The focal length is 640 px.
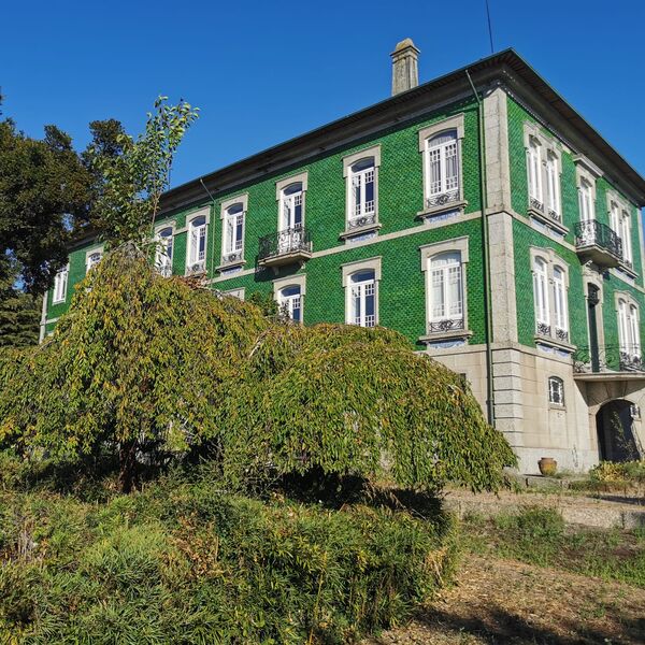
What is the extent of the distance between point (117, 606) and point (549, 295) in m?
17.7

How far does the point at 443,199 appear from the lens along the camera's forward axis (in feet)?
63.6

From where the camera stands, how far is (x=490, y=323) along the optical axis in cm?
1762

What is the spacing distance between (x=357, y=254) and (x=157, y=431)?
532 inches

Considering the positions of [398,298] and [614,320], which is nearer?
[398,298]

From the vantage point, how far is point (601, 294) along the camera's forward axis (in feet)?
74.0

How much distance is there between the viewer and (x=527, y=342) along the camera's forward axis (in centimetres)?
1798

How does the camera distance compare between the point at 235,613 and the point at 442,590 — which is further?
the point at 442,590

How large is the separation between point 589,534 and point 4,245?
20.2 metres

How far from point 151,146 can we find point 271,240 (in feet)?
32.5

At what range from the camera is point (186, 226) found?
27.7 meters

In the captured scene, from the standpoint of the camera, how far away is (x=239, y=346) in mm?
9328

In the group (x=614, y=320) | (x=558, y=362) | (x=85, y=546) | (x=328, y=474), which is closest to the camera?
(x=85, y=546)

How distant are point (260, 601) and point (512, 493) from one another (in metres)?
10.4

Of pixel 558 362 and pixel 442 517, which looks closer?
pixel 442 517

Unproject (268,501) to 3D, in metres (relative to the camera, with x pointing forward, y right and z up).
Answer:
(7.28, -0.62, -2.03)

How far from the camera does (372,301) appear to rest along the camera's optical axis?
20.8m

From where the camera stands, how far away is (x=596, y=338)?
2233cm

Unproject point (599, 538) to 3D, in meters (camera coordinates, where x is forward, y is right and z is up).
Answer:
(9.28, 4.00, -3.11)

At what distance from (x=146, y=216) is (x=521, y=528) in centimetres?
1005

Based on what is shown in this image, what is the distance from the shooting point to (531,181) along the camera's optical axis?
19.9 metres

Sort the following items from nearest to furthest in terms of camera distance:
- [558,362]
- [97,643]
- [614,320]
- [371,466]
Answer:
[97,643] → [371,466] → [558,362] → [614,320]

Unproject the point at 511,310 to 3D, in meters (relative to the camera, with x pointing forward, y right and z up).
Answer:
(17.59, 5.17, 0.34)
